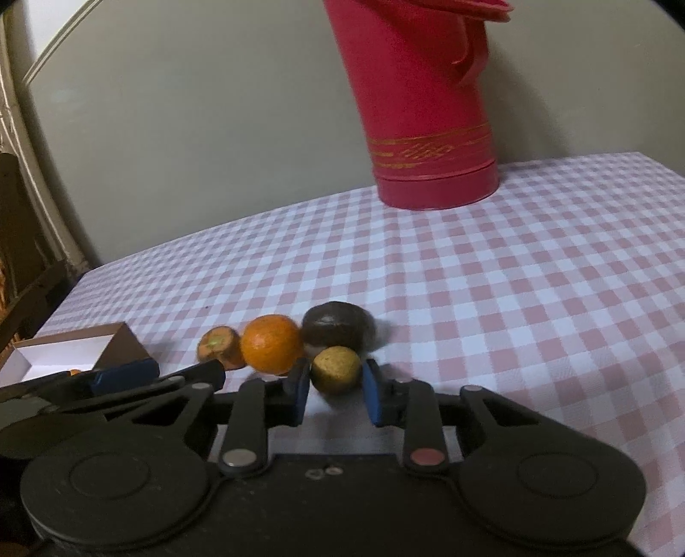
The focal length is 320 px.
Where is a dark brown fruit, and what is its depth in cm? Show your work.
Pixel: (338, 328)
Edges: (302, 320), (375, 330)
Size in pixels = √((375 - 302)² + (330 - 320)²) = 74 px
Actual size ≈ 4.1 cm
Distance = focal length × actual size / size in pixels = 320 × 4.1 / 74 = 17.7 cm
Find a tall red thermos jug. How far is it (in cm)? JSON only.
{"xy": [423, 102], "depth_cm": 25.2}
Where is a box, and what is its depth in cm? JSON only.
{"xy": [85, 348], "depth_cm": 24.0}
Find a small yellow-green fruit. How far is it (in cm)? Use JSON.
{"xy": [335, 369], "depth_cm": 13.4}
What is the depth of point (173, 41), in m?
0.336
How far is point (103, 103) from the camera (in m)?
0.397
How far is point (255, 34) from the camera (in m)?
0.333
